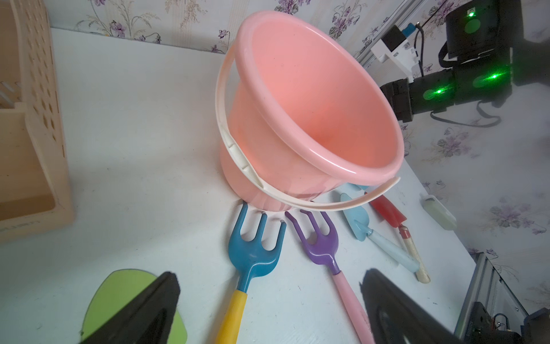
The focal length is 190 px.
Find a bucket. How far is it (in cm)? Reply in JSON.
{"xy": [337, 124], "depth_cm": 31.2}
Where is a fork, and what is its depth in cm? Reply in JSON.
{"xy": [321, 251], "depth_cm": 30.7}
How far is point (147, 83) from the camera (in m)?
0.315
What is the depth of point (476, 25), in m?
0.255
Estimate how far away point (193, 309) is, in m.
0.215
